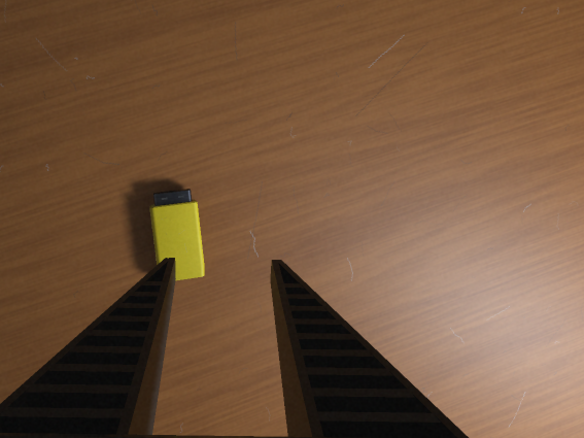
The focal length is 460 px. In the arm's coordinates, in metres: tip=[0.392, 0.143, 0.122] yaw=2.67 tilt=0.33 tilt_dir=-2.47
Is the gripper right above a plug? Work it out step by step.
Plug: pixel (177, 232)
Going straight down, the gripper lands at: (203, 228)
Gap right in the picture ≈ -0.014 m
Gap up in the picture ≈ -0.001 m
Picture right, in the arm's axes = (cos(yaw), sin(yaw)) = (cos(2.67), sin(2.67)) = (-0.891, 0.454)
Picture up, in the arm's axes = (-sin(yaw), cos(yaw)) = (-0.454, -0.891)
Move = gap right × picture right + gap up × picture up = -0.014 × (-0.891, 0.454) + (-0.001) × (-0.454, -0.891) = (0.013, -0.005) m
Goal = tip + move = (0.392, 0.143) + (0.013, -0.005) = (0.405, 0.138) m
Length of the move = √(0.013² + (-0.005)²) = 0.014 m
Lined up (within 0.02 m)? 0.014 < 0.02, so yes
